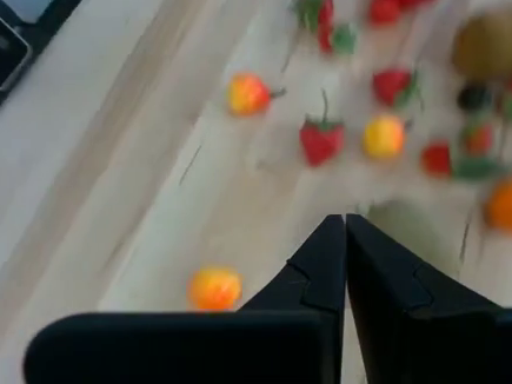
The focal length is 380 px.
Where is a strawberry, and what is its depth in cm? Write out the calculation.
Location: (394, 81)
Edge pixels: (373, 88), (418, 88)
Size in pixels = 418 - 373 = 45 px
Actual size ≈ 3.5 cm
Depth = focal length * actual size / size in pixels = 380 * 3.5 / 45 = 29.6 cm
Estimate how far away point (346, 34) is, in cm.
31.6
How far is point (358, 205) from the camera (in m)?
0.285
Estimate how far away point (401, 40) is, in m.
0.339
